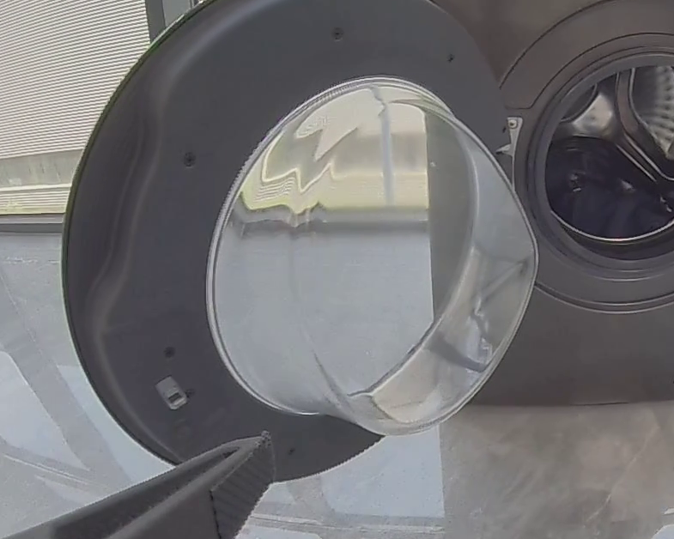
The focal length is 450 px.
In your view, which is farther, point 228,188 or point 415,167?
point 415,167

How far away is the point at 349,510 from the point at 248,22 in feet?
2.183

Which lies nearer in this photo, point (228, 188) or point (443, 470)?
point (228, 188)

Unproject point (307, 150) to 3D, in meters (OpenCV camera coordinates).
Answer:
(-0.022, -0.080, 0.304)

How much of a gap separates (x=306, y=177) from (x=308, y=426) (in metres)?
0.220

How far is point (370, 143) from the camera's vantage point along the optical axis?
33.5 cm

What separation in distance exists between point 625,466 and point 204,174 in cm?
73.5

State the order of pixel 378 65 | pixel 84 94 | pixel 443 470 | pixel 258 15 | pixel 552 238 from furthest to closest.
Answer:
pixel 84 94 → pixel 443 470 → pixel 552 238 → pixel 378 65 → pixel 258 15

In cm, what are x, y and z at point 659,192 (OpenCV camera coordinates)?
(53.1, -12.2, 60.7)

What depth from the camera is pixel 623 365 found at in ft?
2.089

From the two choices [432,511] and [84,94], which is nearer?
[432,511]

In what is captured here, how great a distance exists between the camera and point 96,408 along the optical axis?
0.931 metres

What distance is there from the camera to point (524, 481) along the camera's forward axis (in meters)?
0.636

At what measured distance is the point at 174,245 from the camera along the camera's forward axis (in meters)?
0.274

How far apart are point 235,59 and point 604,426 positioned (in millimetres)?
783

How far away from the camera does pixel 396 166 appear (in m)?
0.359

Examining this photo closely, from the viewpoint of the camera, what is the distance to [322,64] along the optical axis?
11.30 inches

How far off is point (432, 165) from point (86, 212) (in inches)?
10.46

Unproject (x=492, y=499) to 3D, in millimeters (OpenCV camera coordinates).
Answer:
(218, 361, 626)

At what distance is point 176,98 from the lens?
9.44 inches

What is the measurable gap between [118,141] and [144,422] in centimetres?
18.2

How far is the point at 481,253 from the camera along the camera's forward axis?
405mm

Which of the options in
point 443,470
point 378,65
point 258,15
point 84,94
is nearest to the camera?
point 258,15
